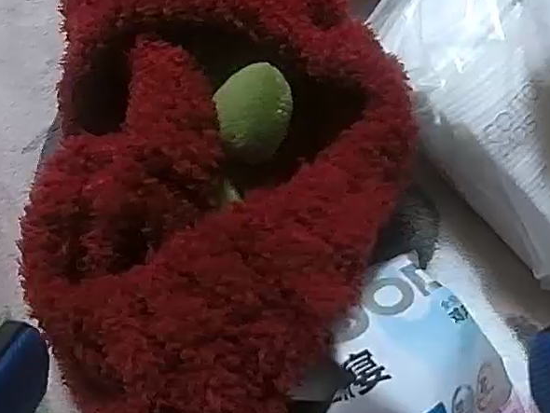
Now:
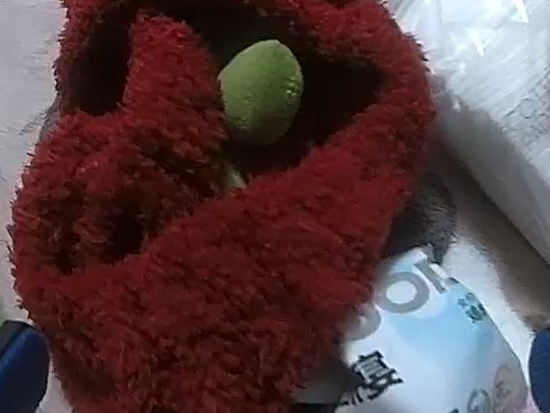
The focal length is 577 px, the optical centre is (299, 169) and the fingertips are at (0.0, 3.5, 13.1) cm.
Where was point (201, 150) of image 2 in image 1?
[200, 167]
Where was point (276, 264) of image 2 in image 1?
[273, 272]
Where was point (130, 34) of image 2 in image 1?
[131, 59]
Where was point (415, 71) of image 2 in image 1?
[397, 89]
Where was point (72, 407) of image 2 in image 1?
[80, 411]
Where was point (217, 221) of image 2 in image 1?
[218, 233]
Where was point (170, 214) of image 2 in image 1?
[173, 228]
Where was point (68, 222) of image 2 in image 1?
[76, 236]
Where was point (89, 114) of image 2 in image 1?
[93, 134]
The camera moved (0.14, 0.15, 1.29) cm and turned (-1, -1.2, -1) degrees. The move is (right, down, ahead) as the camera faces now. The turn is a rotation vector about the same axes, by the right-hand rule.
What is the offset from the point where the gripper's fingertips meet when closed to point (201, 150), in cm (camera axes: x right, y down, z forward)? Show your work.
Same point in image 1: (200, 167)
Lens distortion: small
Without the rotation = (200, 167) rotated by (1, 1.2, 1) degrees = (213, 155)
Shift in x = 213 − 201 = 12 px
Pixels from centre = 213 − 299 = -86 px
Depth = (focal length × move right − pixels from centre × move ahead) ÷ shift = (577 × 0.14 − (-86) × 1.29) ÷ 12 = (80.78 − (-110.94)) ÷ 12 = 191.72 ÷ 12 = 16.0 cm
Right of the camera = (x − centre x) × depth ÷ focal length = (201 − 299) × 16.0 ÷ 577 = -2.7 cm
Down from the camera = (y − centre y) × depth ÷ focal length = (150 − 169) × 16.0 ÷ 577 = -0.5 cm
From the fingertips = (right, down, depth) − fingertips = (-2.7, -0.5, 16.0) − (0.0, 3.5, 13.1) = (-2.7, -4.0, 2.9) cm
Between the fingers? no
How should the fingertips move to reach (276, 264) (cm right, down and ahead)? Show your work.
Same point in image 1: (273, 272)
Lens distortion: small
Without the rotation = (273, 272) rotated by (1, 1.2, 1) degrees = (283, 261)
Shift in x = 283 − 276 = 7 px, too small to triangulate
Depth ≈ 14.6 cm
Right of the camera = (x − centre x) × depth ÷ focal length = (276 − 299) × 14.6 ÷ 577 = -0.6 cm
Down from the camera = (y − centre y) × depth ÷ focal length = (264 − 169) × 14.6 ÷ 577 = 2.4 cm
From the fingertips = (right, down, depth) − fingertips = (-0.6, 2.4, 14.6) − (0.0, 3.5, 13.1) = (-0.6, -1.1, 1.5) cm
Between the fingers? no
